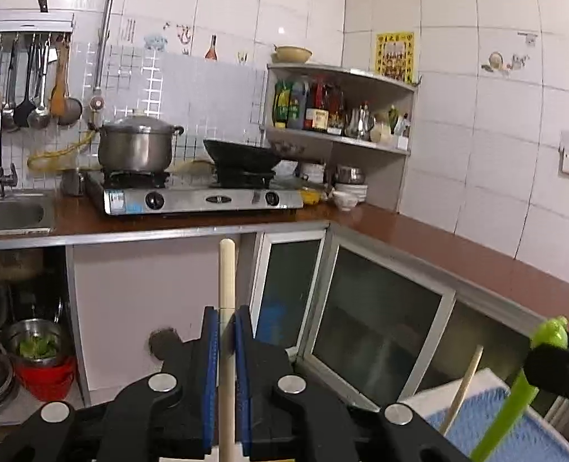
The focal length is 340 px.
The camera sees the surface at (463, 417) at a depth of 37.9 centimetres.
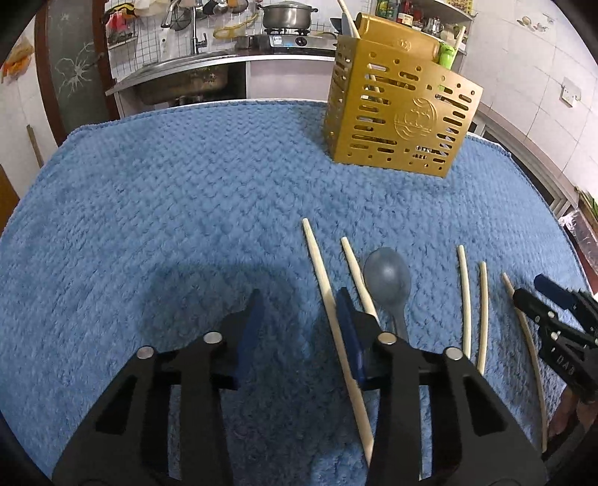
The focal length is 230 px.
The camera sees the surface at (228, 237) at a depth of 15.8 centimetres.
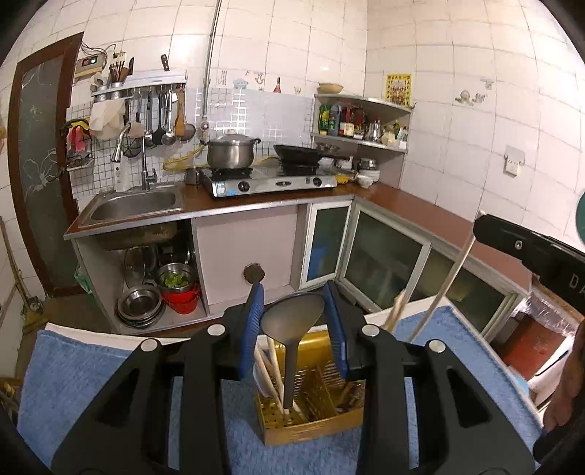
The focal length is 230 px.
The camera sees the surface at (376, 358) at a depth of 6.2 centimetres.
